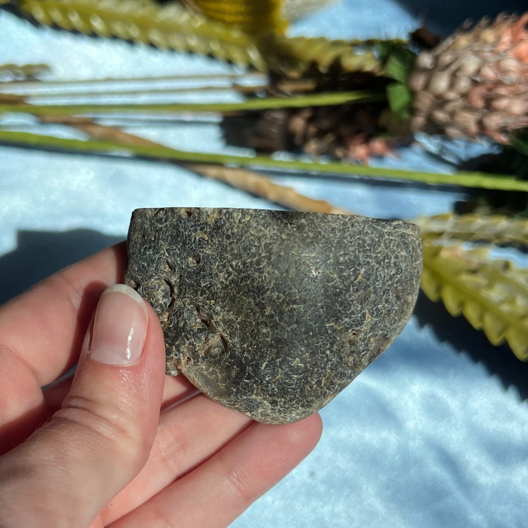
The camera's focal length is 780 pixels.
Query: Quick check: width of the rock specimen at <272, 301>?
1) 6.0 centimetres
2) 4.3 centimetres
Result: 1) 6.0 centimetres
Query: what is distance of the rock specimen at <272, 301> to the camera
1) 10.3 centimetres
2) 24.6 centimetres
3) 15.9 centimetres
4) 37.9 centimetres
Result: 3) 15.9 centimetres
